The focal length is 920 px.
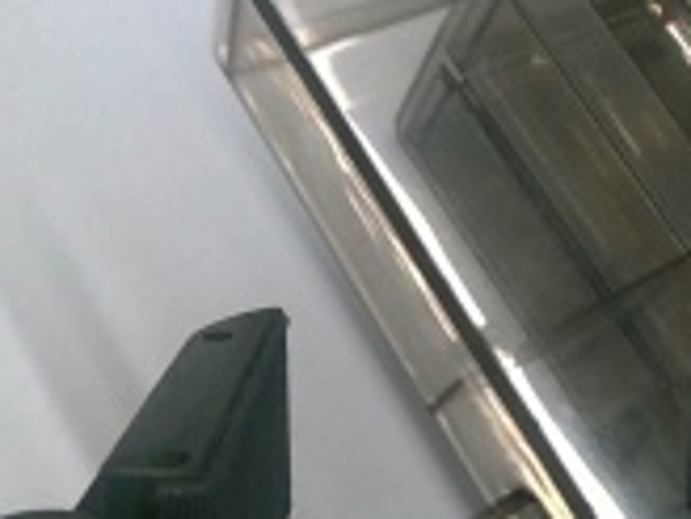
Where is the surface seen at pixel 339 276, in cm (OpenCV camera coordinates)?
(-0.1, 0.5, 23.6)

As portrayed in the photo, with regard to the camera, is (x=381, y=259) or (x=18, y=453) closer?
(x=381, y=259)

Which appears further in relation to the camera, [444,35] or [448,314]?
[444,35]

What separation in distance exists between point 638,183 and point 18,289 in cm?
14.0

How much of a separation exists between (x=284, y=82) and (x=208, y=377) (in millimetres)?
74

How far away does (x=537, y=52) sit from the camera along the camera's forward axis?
0.201 metres

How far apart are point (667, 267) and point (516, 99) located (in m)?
0.053

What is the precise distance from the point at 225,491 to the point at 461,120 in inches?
6.82

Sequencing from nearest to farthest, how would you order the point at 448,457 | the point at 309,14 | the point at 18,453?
1. the point at 309,14
2. the point at 18,453
3. the point at 448,457

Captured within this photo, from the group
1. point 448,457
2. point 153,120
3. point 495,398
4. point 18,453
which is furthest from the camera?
point 153,120

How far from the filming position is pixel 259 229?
0.774ft

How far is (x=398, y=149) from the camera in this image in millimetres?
257

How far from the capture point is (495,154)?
0.225 meters

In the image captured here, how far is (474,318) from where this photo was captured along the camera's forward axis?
5.27 inches

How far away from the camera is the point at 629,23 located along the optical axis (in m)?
0.177

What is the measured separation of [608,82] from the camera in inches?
7.36

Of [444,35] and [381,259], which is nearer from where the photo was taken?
[381,259]

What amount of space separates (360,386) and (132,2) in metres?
0.123

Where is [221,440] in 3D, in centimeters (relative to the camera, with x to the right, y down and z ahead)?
(-1.0, 1.5, 7.5)

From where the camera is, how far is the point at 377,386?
0.737 feet

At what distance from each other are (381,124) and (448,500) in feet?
0.347

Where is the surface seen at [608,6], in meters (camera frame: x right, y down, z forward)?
(0.052, -0.049, 0.180)

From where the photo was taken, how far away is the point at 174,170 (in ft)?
0.780
